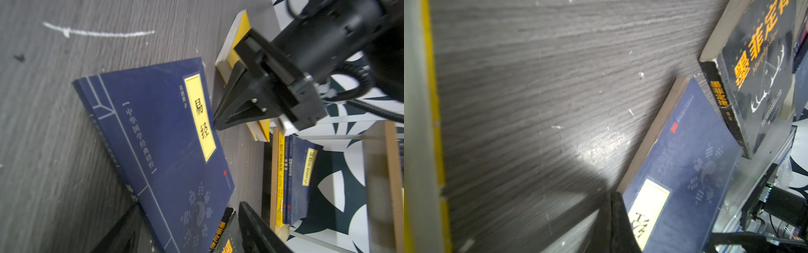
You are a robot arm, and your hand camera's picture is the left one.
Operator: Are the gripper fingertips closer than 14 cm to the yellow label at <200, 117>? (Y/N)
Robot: Y
